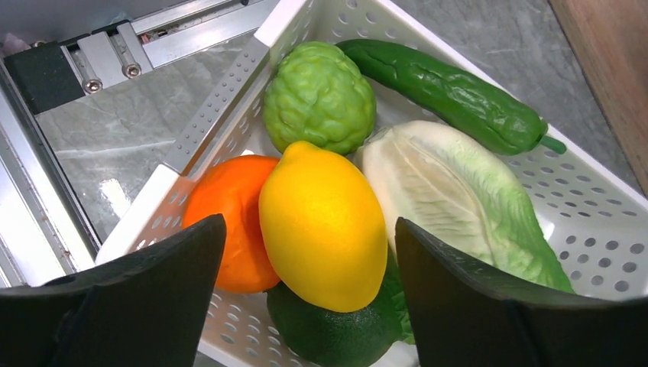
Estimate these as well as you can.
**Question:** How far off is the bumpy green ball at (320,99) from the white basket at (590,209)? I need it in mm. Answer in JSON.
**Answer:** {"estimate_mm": 224}

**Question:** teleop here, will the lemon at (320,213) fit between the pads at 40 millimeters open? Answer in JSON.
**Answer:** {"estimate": false}

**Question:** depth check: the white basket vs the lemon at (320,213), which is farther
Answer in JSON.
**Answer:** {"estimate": "white basket"}

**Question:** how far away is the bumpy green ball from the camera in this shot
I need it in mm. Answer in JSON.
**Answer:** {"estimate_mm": 182}

